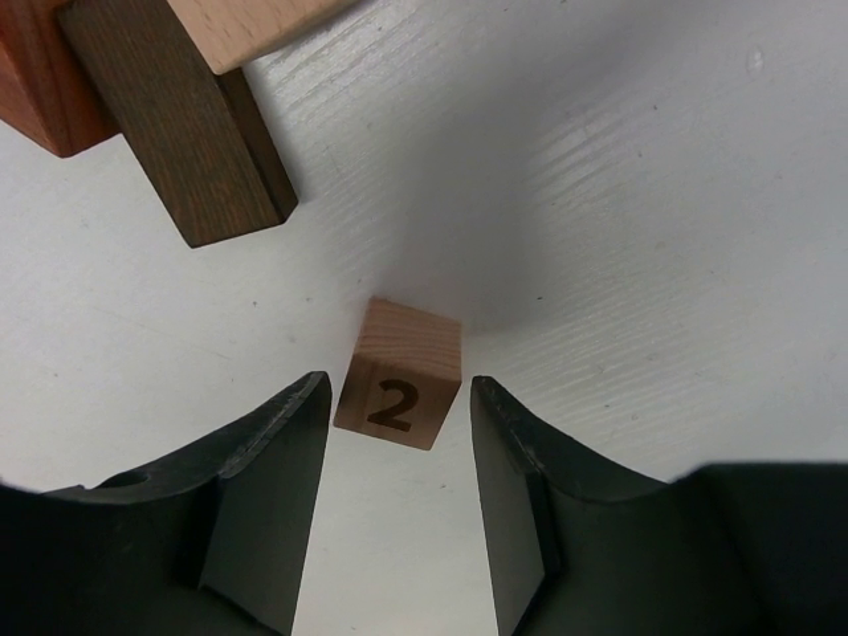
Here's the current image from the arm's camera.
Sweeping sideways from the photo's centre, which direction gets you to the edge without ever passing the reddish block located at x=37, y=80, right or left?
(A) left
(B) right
B

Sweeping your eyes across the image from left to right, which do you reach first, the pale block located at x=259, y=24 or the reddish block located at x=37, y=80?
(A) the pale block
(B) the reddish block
B

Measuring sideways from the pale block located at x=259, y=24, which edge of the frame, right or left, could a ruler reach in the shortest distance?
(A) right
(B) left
B

